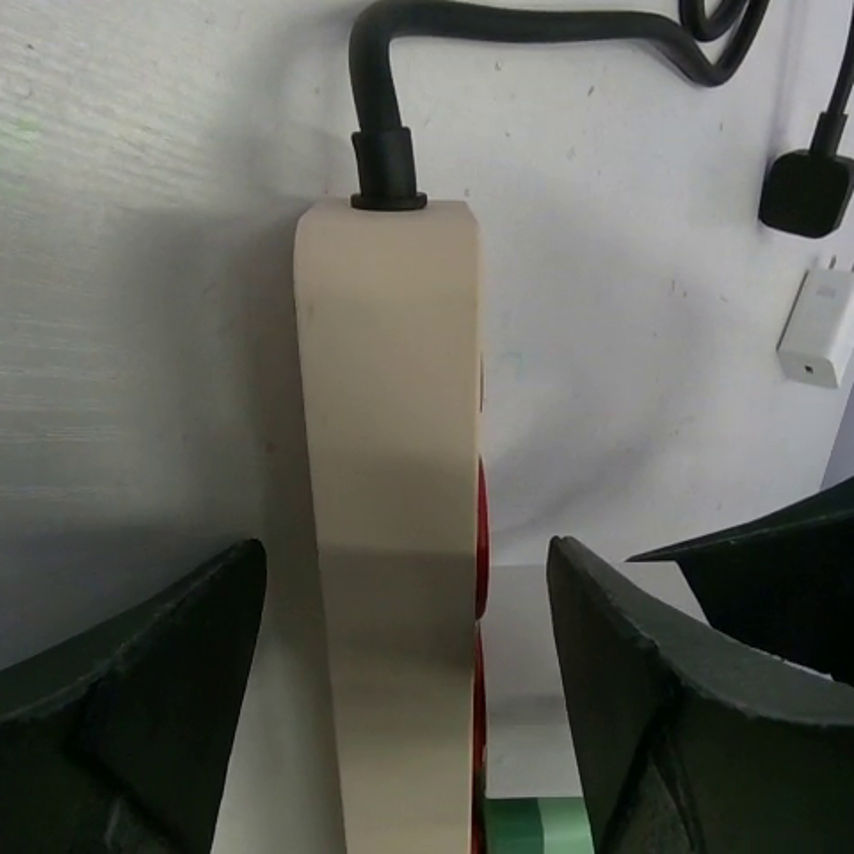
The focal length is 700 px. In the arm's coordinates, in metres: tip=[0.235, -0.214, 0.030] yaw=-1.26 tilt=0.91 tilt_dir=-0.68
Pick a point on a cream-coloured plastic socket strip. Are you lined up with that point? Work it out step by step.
Cream-coloured plastic socket strip: at (386, 283)
Spot straight below the gripper: (405, 547)
Error right in the image ≈ -0.018 m
Error up in the image ≈ 0.059 m
Image right, in the arm's axes = (cos(yaw), sin(yaw)) = (cos(-1.26), sin(-1.26)) = (0.306, -0.952)
Image up, in the arm's axes = (-sin(yaw), cos(yaw)) = (0.952, 0.306)
Move = error right × image right + error up × image up = -0.018 × (0.306, -0.952) + 0.059 × (0.952, 0.306) = (0.051, 0.035) m
New position = tip + move = (0.235, -0.214) + (0.051, 0.035) = (0.286, -0.179) m
Distance to move = √(0.051² + 0.035²) = 0.062 m
Lined up (within 0.02 m)? 0.062 ≥ 0.02, so no
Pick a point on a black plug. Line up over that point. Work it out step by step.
Black plug: at (810, 185)
Spot straight below the gripper: (405, 547)
Error right in the image ≈ 0.254 m
Error up in the image ≈ 0.065 m
Image right, in the arm's axes = (cos(yaw), sin(yaw)) = (cos(-1.26), sin(-1.26)) = (0.306, -0.952)
Image up, in the arm's axes = (-sin(yaw), cos(yaw)) = (0.952, 0.306)
Move = error right × image right + error up × image up = 0.254 × (0.306, -0.952) + 0.065 × (0.952, 0.306) = (0.140, -0.222) m
New position = tip + move = (0.235, -0.214) + (0.140, -0.222) = (0.375, -0.436) m
Distance to move = √(0.140² + (-0.222)²) = 0.262 m
Lined up before moving (within 0.02 m)? 0.262 ≥ 0.02, so no
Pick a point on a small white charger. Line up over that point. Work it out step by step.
Small white charger: at (817, 347)
Spot straight below the gripper: (405, 547)
Error right in the image ≈ 0.342 m
Error up in the image ≈ -0.026 m, ignoring height (the point only appears above the landing spot because of the viewpoint)
Image right, in the arm's axes = (cos(yaw), sin(yaw)) = (cos(-1.26), sin(-1.26)) = (0.306, -0.952)
Image up, in the arm's axes = (-sin(yaw), cos(yaw)) = (0.952, 0.306)
Move = error right × image right + error up × image up = 0.342 × (0.306, -0.952) + (-0.026) × (0.952, 0.306) = (0.080, -0.334) m
New position = tip + move = (0.235, -0.214) + (0.080, -0.334) = (0.315, -0.548) m
Distance to move = √(0.080² + (-0.334)²) = 0.343 m
Lined up before moving (within 0.02 m)? 0.343 ≥ 0.02, so no
